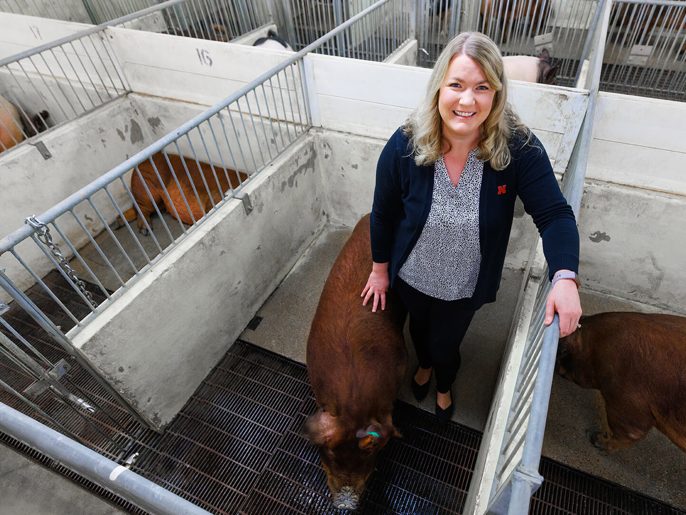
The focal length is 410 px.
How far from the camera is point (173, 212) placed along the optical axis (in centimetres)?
395

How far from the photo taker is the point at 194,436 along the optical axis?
272 cm

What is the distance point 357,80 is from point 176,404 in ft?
8.62

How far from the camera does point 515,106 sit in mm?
2649

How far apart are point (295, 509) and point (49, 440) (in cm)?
159

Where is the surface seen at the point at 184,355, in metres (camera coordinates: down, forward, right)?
(0.64, 2.78, -1.01)

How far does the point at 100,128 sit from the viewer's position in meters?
4.15

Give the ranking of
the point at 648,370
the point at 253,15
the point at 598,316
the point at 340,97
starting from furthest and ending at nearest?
the point at 253,15 → the point at 340,97 → the point at 598,316 → the point at 648,370

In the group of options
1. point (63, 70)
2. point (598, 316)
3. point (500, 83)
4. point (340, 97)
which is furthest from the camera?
point (63, 70)

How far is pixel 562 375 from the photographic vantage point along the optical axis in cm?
253

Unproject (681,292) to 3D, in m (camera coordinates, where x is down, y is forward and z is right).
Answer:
(0.27, 2.88, 2.61)

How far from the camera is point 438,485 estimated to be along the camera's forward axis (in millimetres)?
2336

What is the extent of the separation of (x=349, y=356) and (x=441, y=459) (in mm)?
934

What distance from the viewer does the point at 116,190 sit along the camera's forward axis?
4.51 meters

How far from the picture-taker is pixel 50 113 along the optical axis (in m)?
4.71

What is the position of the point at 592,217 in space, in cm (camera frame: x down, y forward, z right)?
(-30, 286, 187)

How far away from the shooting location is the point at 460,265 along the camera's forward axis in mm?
1656

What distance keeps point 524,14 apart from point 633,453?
6305 millimetres

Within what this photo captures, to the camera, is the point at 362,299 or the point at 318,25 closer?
the point at 362,299

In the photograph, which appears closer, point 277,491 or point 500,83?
point 500,83

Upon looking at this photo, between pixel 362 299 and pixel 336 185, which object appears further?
pixel 336 185

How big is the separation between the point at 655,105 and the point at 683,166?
480 mm

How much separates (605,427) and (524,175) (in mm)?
1946
